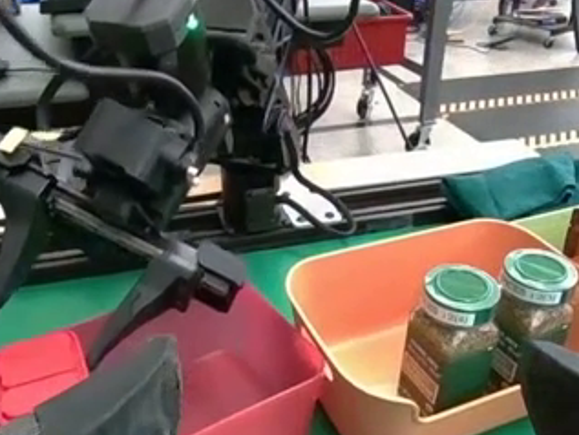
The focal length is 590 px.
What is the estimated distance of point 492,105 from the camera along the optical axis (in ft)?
11.14

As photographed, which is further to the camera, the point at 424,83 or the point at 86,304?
the point at 424,83

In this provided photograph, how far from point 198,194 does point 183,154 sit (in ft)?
0.97

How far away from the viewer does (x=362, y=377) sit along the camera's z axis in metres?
0.43

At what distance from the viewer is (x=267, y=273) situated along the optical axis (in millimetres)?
545

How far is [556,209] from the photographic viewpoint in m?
0.55

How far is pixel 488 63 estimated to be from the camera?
162.44 inches

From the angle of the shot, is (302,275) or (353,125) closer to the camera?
(302,275)

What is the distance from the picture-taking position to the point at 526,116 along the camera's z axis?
3.25m

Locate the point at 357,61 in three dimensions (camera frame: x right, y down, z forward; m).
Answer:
(0.294, -0.671, 2.611)

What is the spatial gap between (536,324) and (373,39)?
2372mm

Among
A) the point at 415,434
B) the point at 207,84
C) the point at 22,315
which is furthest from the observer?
the point at 22,315

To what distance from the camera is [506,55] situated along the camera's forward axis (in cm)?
430.4

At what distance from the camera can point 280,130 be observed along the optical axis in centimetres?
51.5

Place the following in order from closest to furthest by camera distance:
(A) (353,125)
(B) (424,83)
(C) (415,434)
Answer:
(C) (415,434) < (B) (424,83) < (A) (353,125)

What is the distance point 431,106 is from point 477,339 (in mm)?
2537

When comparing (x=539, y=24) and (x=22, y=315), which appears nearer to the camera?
(x=22, y=315)

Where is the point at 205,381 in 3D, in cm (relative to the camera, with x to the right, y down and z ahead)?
(-6.0, 11.8, 42.0)

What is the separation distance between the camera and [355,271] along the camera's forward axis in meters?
0.44

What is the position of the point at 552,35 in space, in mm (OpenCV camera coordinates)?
(2051, -1410, 4665)

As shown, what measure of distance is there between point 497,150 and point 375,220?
0.28m

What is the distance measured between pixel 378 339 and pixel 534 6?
5253 millimetres

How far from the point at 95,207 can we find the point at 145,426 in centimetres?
28.4
